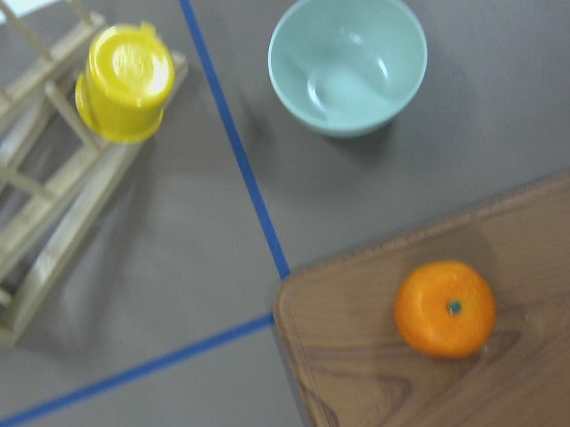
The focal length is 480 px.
### What distance separates the yellow cup at (129, 79) from the orange at (446, 308)?
Options: 207 mm | 293 mm
293 mm

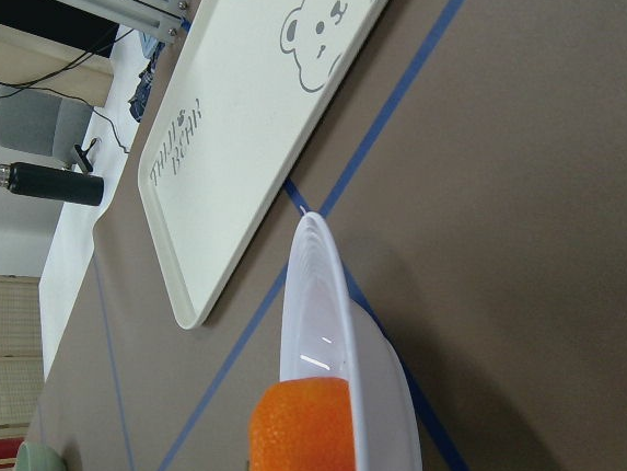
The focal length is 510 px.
### What distance separates the orange at (302, 436) from the plate at (323, 305)?
Options: 107 mm | 259 mm | 166 mm
107 mm

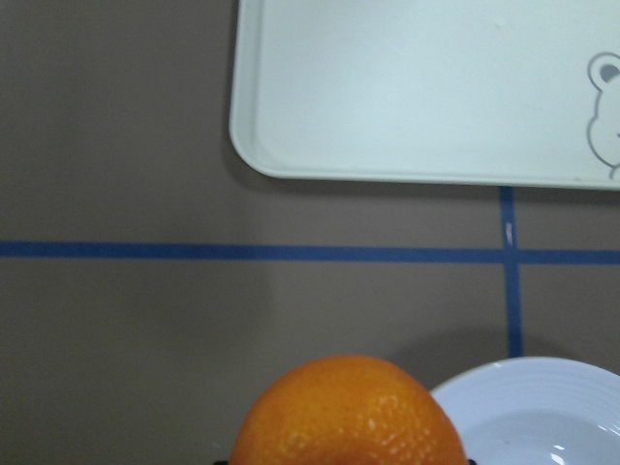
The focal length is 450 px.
### What distance separates the plate at (542, 417) from the surface at (593, 367)?
Options: 40 mm | 22 mm | 70 mm | 13 mm
40 mm

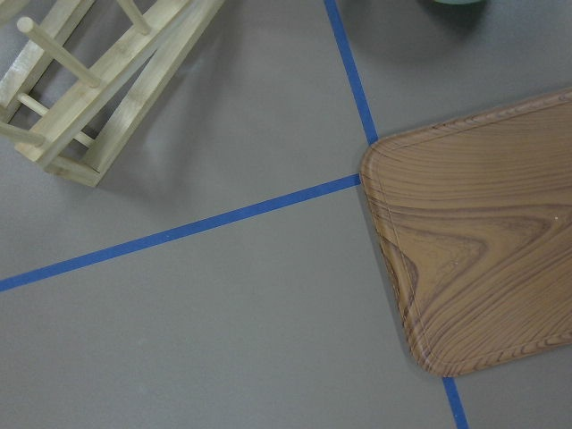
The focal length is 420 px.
### What distance separates the wooden peg rack at (99, 80) from the surface at (358, 27)?
Options: 233 mm | 121 mm | 451 mm | 62 mm
233 mm

